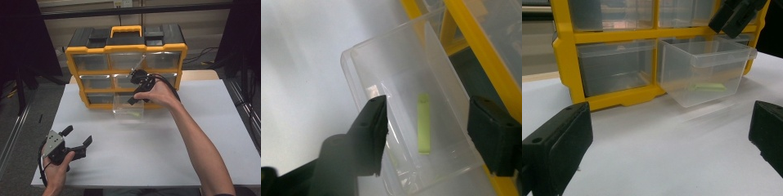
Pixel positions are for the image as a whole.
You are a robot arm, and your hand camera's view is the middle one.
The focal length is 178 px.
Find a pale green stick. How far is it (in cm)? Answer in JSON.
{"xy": [423, 122], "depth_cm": 19.4}
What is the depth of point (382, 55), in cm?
16.4
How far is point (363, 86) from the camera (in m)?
0.132
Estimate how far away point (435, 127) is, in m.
0.222
